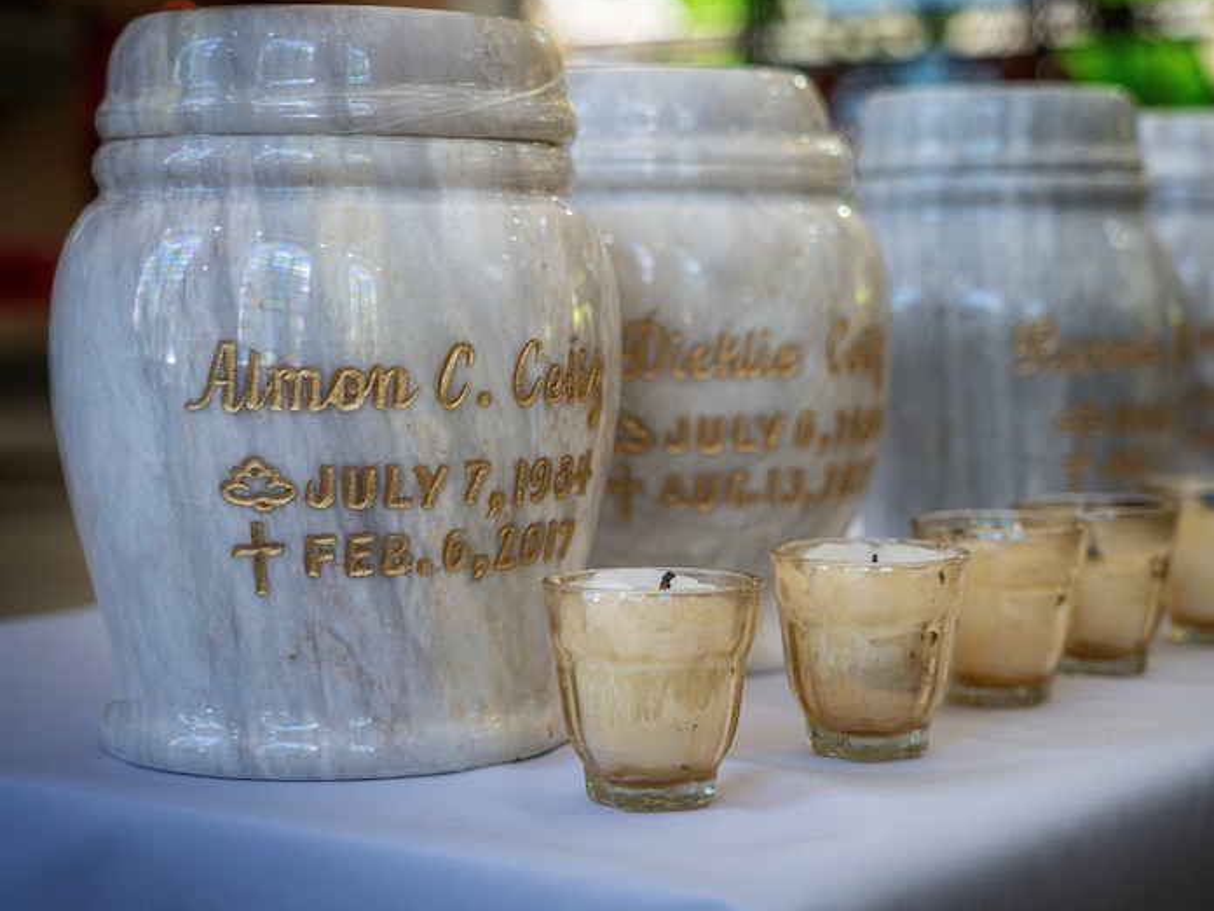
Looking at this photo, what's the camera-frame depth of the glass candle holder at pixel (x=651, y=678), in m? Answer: Around 0.854 metres
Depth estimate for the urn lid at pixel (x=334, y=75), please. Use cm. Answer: Around 90.5 centimetres
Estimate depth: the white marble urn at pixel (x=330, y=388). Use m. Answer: Around 0.896 metres
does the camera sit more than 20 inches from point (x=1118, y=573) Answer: Yep
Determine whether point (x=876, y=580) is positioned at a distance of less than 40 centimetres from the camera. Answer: Nope
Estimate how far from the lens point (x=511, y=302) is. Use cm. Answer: Around 92.0 centimetres
